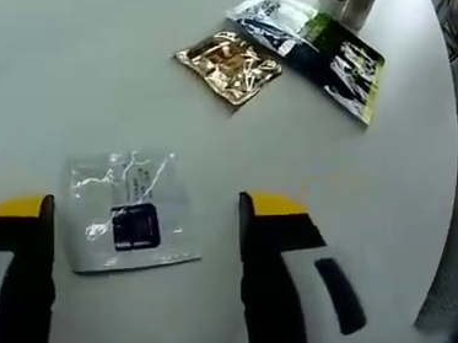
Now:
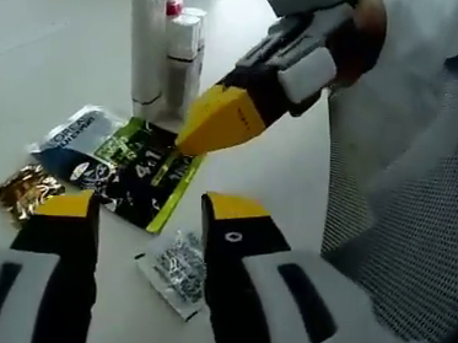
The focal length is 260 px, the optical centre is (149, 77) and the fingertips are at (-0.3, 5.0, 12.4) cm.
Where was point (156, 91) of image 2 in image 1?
out of view
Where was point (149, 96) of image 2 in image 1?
out of view
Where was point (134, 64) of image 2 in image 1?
out of view
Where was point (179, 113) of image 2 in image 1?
[358, 17]
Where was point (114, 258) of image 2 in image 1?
[335, 143]
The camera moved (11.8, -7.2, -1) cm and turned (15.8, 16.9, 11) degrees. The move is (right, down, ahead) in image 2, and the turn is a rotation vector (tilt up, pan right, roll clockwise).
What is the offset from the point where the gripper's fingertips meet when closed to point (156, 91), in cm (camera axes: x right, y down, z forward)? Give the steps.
Same point in image 1: out of view, so can't triangulate
Depth by eye ≈ 28.0 cm
Right of the camera = (x − centre x) × depth ÷ focal length = (156 − 149) × 28.0 ÷ 260 = 0.8 cm
Down from the camera = (y − centre y) × depth ÷ focal length = (91 − 77) × 28.0 ÷ 260 = 1.5 cm
Offset = (right, down, depth) − fingertips = (0.8, 1.5, 28.0) − (-0.3, 5.0, 12.4) = (1.1, -3.5, 15.6) cm
Would closing now pinch that exact spot? no
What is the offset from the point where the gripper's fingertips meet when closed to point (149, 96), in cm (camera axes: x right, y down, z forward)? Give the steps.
Same point in image 1: out of view, so can't triangulate
Depth by eye ≈ 27.9 cm
Right of the camera = (x − centre x) × depth ÷ focal length = (149 − 149) × 27.9 ÷ 260 = 0.0 cm
Down from the camera = (y − centre y) × depth ÷ focal length = (96 − 77) × 27.9 ÷ 260 = 2.0 cm
Offset = (right, down, depth) − fingertips = (0.0, 2.0, 27.9) − (-0.3, 5.0, 12.4) = (0.3, -3.0, 15.5) cm
Would closing now pinch that exact spot? no
